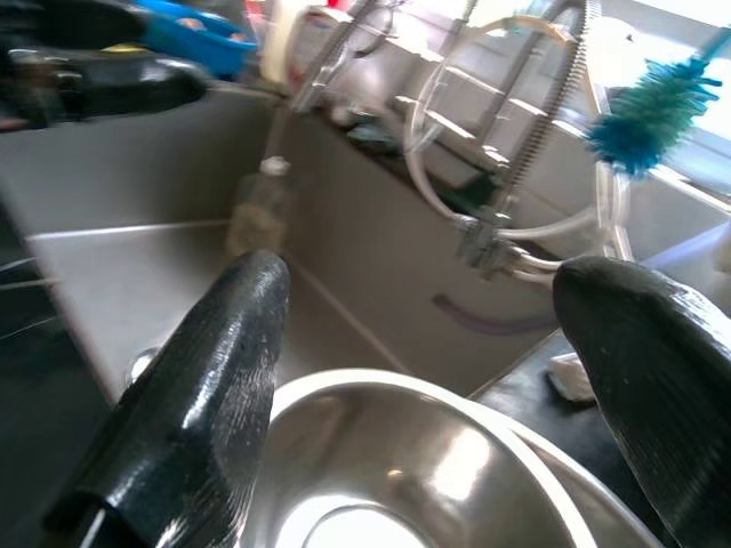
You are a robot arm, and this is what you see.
- Camera-to-spot at pixel [311, 524] range? A rough figure will do.
- 155 mm
- What's the range from the camera to the spot at pixel [233, 351]? A rough figure will do.
- 64 mm
- Distance of the spot at pixel [209, 497] from the lens? A rough figure will do.
- 56 mm
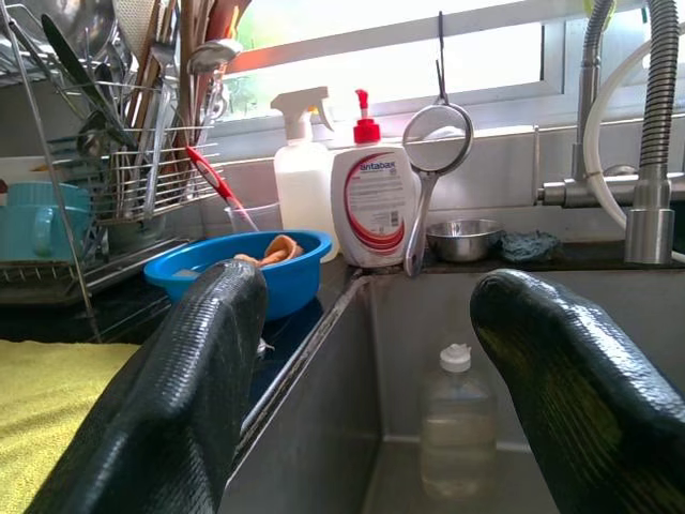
- Camera-to-spot at pixel [507, 352] range? A rough figure will do.
- 89 mm
- What's the range from the camera to the spot at pixel [151, 51]? A rough figure will do.
- 430 mm
- Distance of the spot at pixel [405, 371] from the lens? A rough figure will do.
- 503 mm
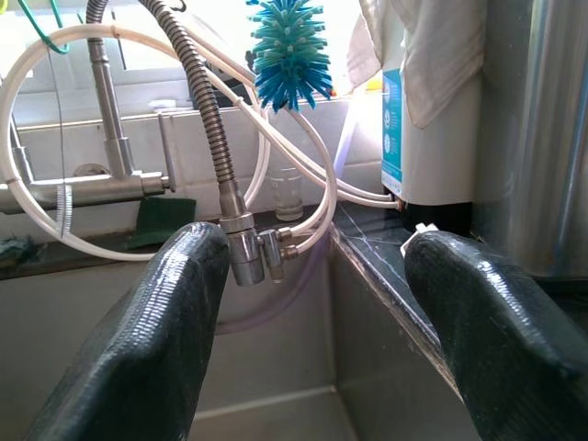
- Camera-to-spot at pixel [258, 122] range? A rough figure will do.
- 345 mm
- What's the range from the camera to the spot at pixel [244, 389]? A rough figure will do.
- 453 mm
- Distance of the spot at pixel [500, 117] from the lens? A rough figure will do.
- 253 mm
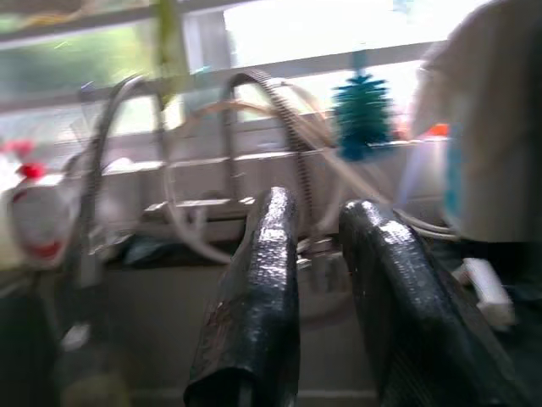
- Camera-to-spot at pixel [290, 106] range? A rough figure will do.
- 347 mm
- What's the range from the camera to the spot at pixel [33, 326]? A rough figure will do.
- 493 mm
- Distance of the spot at pixel [514, 25] from the lens? A rough figure will do.
- 294 mm
